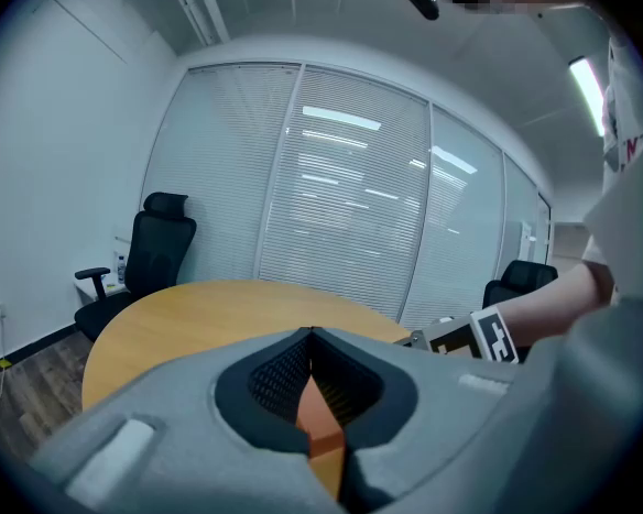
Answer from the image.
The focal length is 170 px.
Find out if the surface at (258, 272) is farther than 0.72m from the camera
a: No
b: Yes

b

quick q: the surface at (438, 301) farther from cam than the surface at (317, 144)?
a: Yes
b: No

a

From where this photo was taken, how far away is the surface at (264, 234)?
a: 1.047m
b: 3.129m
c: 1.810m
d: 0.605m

a

